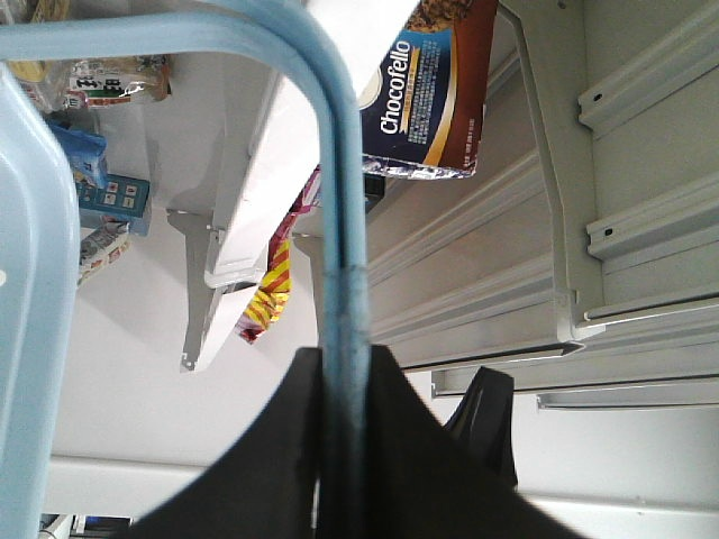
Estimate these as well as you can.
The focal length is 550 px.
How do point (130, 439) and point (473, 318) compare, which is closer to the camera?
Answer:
point (473, 318)
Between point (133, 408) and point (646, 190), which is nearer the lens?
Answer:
point (646, 190)
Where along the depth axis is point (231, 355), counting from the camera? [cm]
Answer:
131
